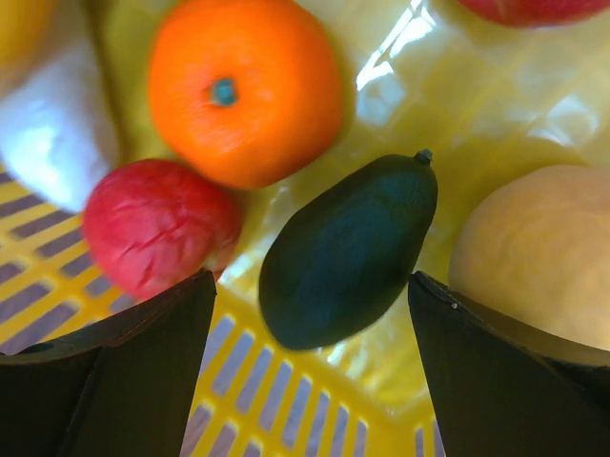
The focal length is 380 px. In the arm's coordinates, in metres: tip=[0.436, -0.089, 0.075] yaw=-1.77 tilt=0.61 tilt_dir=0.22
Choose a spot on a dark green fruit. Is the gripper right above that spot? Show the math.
Dark green fruit: at (348, 252)
Spot straight below the gripper: (309, 279)
Error right in the image ≈ 0.017 m
Error up in the image ≈ 0.016 m
Image right, in the arm's axes = (cos(yaw), sin(yaw)) = (cos(-1.77), sin(-1.77)) = (-0.198, -0.980)
Image up, in the arm's axes = (-sin(yaw), cos(yaw)) = (0.980, -0.198)
Move = error right × image right + error up × image up = 0.017 × (-0.198, -0.980) + 0.016 × (0.980, -0.198) = (0.012, -0.020) m
Goal = tip + move = (0.436, -0.089) + (0.012, -0.020) = (0.448, -0.109) m
Distance to move = √(0.012² + (-0.020)²) = 0.023 m
Lined up (within 0.02 m)? 0.023 ≥ 0.02, so no
